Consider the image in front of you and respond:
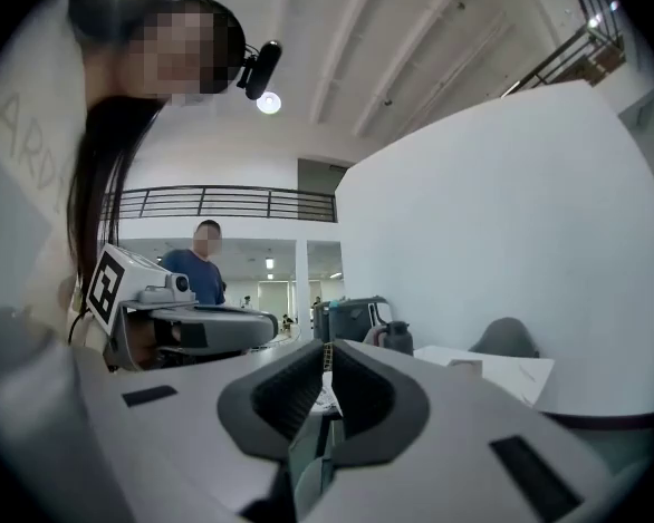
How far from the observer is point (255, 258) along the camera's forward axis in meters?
4.108

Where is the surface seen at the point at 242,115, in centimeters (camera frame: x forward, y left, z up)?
(330.0, 220.8, 381.7)

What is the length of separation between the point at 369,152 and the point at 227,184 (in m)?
3.988

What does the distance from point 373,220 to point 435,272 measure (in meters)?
1.213

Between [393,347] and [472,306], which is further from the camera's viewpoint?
[472,306]

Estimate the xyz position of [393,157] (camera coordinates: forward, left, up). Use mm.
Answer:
(1863, -845, 1319)

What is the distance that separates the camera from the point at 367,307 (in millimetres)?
1736

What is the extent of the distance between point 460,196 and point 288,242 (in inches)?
116.61

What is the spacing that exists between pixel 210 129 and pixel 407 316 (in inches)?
229.74

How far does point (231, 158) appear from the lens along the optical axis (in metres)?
3.373

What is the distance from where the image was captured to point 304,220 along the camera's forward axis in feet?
11.262

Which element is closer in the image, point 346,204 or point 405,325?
point 405,325

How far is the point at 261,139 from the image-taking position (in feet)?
11.794

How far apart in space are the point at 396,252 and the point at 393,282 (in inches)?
14.19

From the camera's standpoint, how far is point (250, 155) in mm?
3510

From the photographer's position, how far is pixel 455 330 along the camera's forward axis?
1.135 m

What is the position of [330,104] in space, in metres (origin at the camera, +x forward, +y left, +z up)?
(3.382, -0.099, 4.038)

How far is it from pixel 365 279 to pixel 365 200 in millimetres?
1234

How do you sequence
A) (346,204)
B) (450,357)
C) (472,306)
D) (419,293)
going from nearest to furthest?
(450,357)
(472,306)
(419,293)
(346,204)

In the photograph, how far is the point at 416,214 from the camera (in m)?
1.571

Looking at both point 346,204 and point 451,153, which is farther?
point 346,204

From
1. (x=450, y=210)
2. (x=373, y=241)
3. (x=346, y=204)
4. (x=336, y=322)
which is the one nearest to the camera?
(x=450, y=210)

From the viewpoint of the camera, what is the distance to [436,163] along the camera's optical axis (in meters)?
1.287
